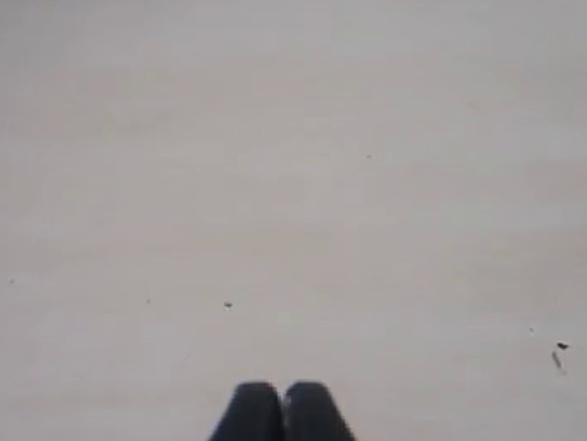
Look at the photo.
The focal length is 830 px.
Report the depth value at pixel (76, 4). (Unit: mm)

593

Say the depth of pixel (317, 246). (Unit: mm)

386

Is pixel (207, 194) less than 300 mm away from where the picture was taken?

No.

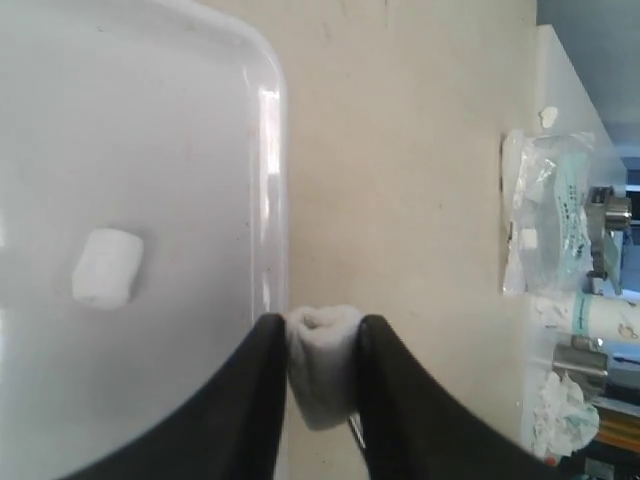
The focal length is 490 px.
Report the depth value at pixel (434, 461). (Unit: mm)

62

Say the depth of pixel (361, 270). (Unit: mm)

333

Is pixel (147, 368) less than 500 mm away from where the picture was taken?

Yes.

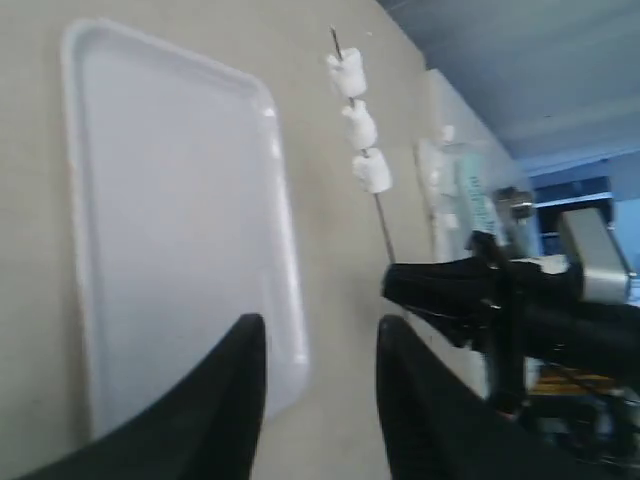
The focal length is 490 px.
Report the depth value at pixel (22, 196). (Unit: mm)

228

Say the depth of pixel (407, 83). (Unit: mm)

828

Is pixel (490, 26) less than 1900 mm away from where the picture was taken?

Yes.

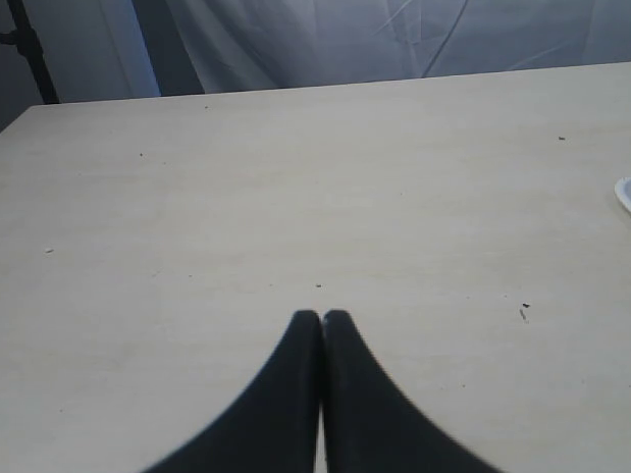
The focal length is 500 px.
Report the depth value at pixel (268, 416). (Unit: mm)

75

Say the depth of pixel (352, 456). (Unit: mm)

65

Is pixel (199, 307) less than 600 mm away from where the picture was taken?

Yes.

